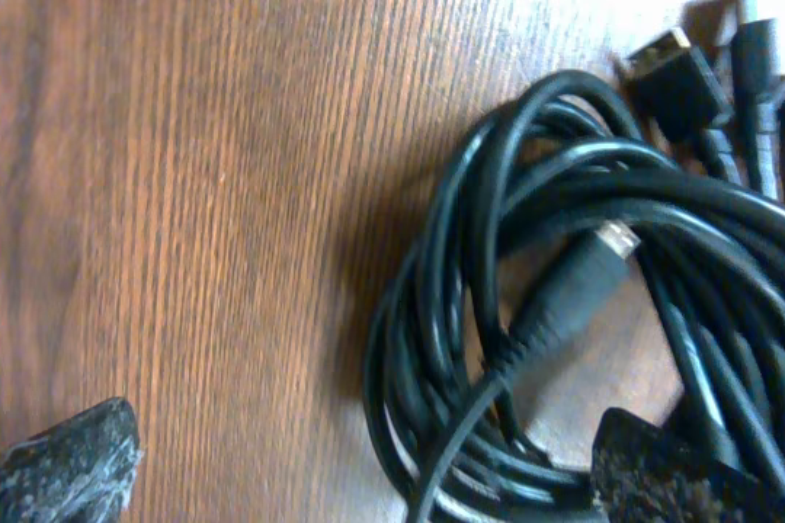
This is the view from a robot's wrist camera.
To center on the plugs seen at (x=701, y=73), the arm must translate right.
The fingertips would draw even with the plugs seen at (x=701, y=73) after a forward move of 5.3 centimeters.
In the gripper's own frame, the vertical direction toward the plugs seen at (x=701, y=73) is up.
